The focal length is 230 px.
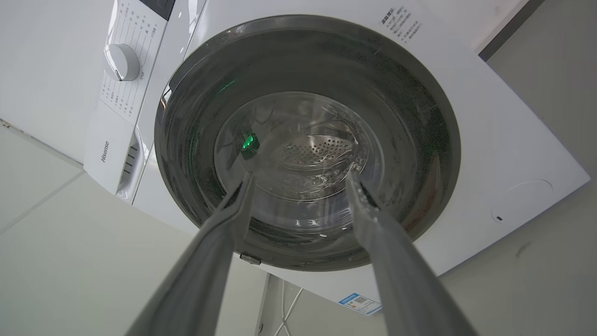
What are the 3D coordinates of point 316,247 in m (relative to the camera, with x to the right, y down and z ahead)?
(0.043, 0.173, 0.484)

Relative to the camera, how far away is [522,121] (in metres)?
0.346

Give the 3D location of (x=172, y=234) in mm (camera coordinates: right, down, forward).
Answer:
(-661, 368, 1223)

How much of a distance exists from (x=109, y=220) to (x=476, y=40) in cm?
174.5

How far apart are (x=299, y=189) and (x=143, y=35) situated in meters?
0.379

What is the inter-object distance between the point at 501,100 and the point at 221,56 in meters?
0.408

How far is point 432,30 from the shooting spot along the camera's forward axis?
29.5 centimetres

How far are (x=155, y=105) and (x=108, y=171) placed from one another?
20.5 cm

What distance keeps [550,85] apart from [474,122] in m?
0.484

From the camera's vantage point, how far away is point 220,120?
36.3 cm

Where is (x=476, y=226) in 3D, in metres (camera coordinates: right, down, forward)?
(0.376, 0.128, 0.467)

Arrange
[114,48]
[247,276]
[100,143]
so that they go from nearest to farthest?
[114,48] → [100,143] → [247,276]

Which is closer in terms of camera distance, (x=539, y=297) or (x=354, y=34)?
(x=354, y=34)

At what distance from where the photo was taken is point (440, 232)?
477mm

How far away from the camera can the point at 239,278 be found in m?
1.320

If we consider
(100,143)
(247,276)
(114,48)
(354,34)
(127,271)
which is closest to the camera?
(354,34)

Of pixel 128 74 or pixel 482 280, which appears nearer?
pixel 128 74

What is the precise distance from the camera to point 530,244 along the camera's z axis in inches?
17.76

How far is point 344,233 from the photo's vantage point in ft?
1.507

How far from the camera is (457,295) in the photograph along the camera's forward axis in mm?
524

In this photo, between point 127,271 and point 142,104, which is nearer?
point 142,104

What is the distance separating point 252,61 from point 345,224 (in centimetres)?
33.6

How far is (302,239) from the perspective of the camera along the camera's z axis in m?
0.492
